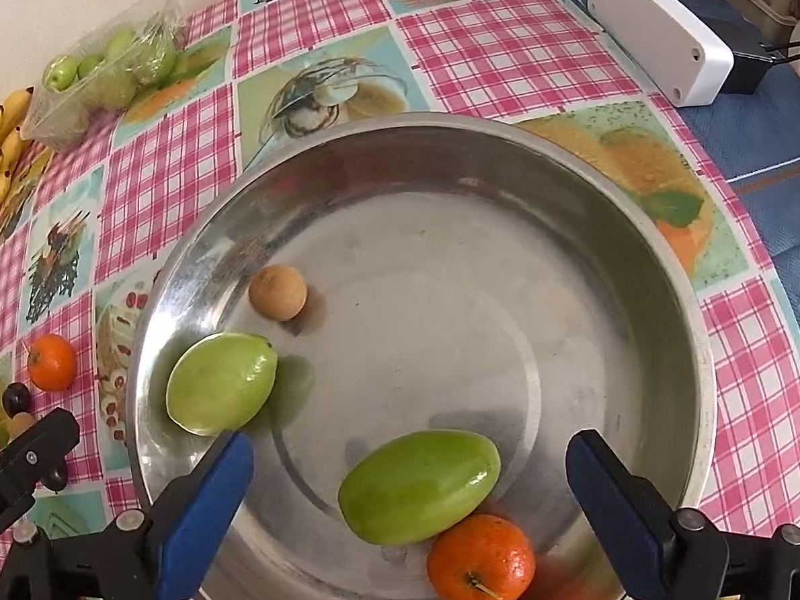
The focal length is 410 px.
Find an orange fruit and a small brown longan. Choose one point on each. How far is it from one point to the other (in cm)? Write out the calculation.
Orange fruit: at (478, 561), depth ≈ 11.6 cm
Small brown longan: at (277, 292), depth ≈ 16.9 cm
Offset in the image plane ≈ 11.9 cm
Depth offset = 16.9 − 11.6 = 5.3 cm
Total distance = √(offset in the image plane² + depth offset²) = √(11.9² + 5.3²) = 13.0 cm
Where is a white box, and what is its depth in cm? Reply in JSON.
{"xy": [657, 33], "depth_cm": 16.6}
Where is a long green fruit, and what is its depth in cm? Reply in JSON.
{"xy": [419, 486], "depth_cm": 12.4}
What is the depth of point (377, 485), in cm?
12.7
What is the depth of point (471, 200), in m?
0.179
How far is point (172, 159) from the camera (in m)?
0.235
